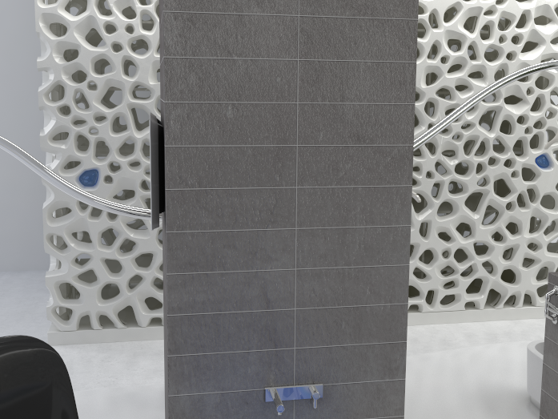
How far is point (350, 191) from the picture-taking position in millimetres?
2291

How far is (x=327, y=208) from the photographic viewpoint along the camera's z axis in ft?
7.51

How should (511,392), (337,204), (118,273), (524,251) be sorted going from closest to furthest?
(337,204) → (511,392) → (118,273) → (524,251)

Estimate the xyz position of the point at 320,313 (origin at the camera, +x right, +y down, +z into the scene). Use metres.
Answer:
(0.14, 0.34, 2.34)

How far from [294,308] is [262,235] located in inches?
10.5

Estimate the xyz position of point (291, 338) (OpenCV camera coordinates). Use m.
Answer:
(0.04, 0.42, 2.34)

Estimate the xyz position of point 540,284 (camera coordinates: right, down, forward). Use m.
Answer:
(2.15, 0.61, 5.81)

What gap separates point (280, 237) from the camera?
7.46 feet

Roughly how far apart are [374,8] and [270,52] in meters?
0.36

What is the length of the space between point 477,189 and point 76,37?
10.5ft

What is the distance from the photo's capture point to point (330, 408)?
2.40m

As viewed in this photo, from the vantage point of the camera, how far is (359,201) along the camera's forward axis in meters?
2.30

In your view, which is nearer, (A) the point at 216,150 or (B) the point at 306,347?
(A) the point at 216,150

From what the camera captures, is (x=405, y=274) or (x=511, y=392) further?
(x=511, y=392)

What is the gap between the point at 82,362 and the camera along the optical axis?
4871mm

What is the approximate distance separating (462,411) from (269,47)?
8.17 ft

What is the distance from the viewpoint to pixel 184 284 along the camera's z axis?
224cm

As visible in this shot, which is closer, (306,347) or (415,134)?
(306,347)

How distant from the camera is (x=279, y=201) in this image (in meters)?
2.25

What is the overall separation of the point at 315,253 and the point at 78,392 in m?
2.30

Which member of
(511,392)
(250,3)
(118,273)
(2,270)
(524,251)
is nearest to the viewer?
(250,3)

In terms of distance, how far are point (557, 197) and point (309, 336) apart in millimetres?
4050

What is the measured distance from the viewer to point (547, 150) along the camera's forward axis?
5626mm
